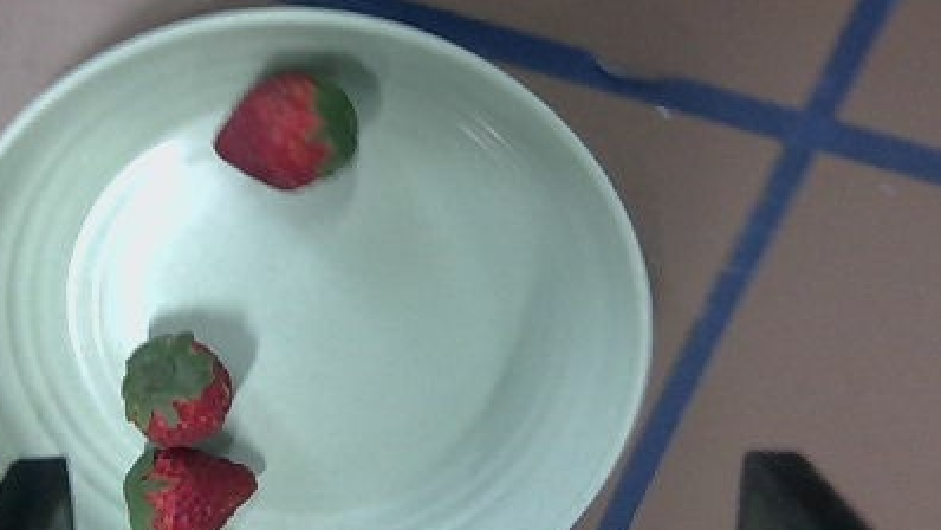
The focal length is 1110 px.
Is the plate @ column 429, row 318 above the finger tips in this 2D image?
Yes.
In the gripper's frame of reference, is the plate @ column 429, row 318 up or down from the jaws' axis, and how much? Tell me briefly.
It's 0.023 meters down.
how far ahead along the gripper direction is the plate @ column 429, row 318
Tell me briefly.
About 0.160 meters along the axis.
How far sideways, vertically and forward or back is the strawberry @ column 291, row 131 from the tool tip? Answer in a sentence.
Move the gripper 0.023 meters left, 0.036 meters up and 0.129 meters forward.
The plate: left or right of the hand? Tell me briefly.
Right, no doubt.
